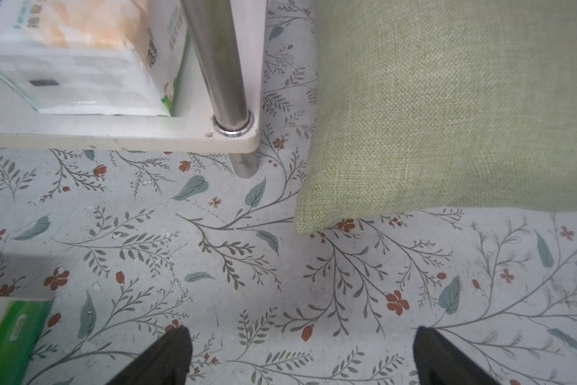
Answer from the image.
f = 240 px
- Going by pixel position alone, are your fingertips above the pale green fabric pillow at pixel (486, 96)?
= no
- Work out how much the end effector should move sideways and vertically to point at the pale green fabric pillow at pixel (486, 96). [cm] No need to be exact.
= right: 11, up: 8
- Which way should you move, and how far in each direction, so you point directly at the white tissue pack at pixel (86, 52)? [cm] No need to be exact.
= left: 12, up: 10
